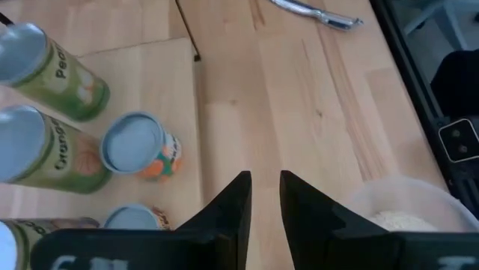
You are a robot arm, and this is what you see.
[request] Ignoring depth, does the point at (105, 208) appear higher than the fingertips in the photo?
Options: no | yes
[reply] no
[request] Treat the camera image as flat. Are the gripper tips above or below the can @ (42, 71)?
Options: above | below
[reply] below
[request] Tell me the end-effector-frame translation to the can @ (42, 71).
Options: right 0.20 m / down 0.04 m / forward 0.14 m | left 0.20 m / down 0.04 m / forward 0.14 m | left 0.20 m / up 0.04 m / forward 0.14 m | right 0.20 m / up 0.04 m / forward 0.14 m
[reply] left 0.20 m / up 0.04 m / forward 0.14 m
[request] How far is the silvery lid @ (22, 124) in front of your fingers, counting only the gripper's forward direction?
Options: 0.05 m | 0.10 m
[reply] 0.10 m
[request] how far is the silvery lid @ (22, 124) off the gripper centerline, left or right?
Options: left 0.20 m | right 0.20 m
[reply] left 0.20 m
